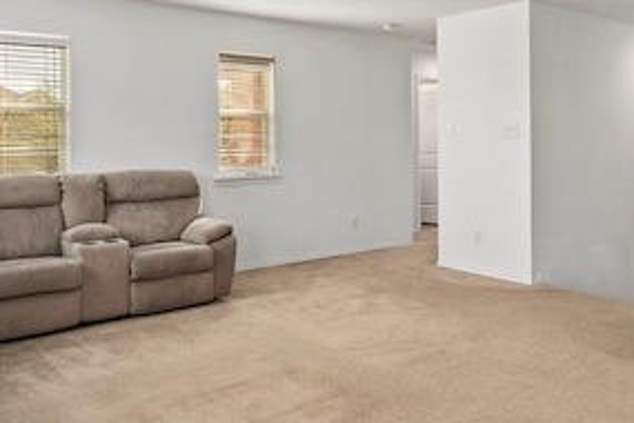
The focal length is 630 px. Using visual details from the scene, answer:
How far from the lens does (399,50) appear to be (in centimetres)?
726

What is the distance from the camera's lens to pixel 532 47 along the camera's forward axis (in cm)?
516

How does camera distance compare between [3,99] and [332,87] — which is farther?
[332,87]

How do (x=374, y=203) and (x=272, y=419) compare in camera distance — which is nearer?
(x=272, y=419)

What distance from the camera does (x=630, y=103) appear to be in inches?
245

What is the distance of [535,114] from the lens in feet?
17.1

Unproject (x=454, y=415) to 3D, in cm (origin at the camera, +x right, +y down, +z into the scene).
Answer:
(65, 92, 297)

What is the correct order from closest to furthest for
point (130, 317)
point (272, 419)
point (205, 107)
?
point (272, 419) < point (130, 317) < point (205, 107)

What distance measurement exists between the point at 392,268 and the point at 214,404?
10.4 feet

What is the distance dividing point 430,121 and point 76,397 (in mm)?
6672

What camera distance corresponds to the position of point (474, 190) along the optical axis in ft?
19.1

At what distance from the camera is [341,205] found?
7.00 metres

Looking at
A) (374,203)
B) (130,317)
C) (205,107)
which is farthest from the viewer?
(374,203)

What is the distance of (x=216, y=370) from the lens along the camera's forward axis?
12.3 ft

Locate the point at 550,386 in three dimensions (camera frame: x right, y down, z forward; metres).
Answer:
(1.20, 0.88, 3.22)

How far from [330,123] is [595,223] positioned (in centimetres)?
293

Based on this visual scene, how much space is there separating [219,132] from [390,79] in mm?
2188

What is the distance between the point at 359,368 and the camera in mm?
3633

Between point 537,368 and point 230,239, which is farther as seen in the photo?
point 230,239

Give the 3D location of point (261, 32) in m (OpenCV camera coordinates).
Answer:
(-0.53, -1.80, 6.28)

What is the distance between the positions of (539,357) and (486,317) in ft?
2.76

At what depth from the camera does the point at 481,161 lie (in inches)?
226

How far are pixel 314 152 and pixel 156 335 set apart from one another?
9.48 feet
